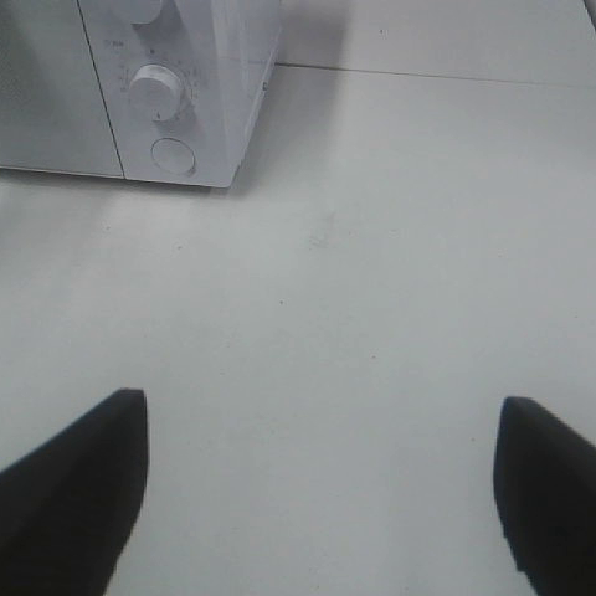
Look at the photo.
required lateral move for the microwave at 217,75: Left
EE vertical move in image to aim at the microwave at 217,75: Up
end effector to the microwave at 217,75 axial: 38 centimeters
